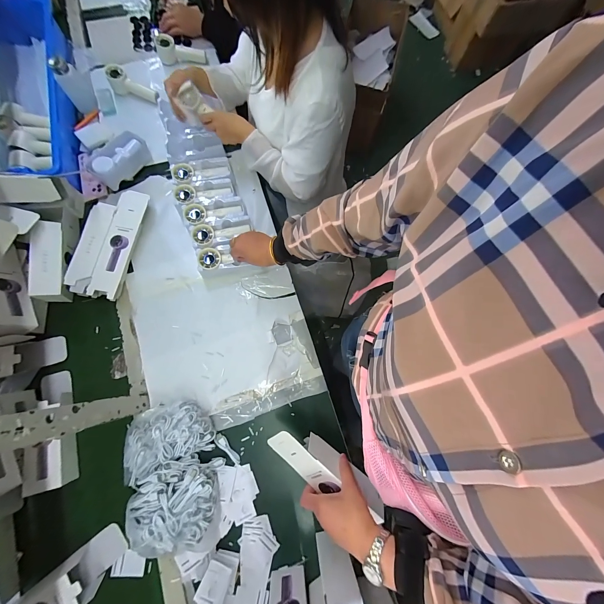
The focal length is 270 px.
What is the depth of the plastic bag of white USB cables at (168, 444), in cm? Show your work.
Opposite edges: (123, 467), (211, 420)
True size ≈ 21.7 cm
Size in the image = sqrt((211 - 123)^2 + (467 - 420)^2) = 100 px
Distance = focal length * true size / size in the image = 270 * 21.7 / 100 = 58.6 cm
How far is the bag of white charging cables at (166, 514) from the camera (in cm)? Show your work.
Opposite edges: (172, 460), (172, 554)
True size ≈ 19.3 cm
Size in the image = 554 - 460 = 94 px
Distance = focal length * true size / size in the image = 270 * 19.3 / 94 = 55.4 cm
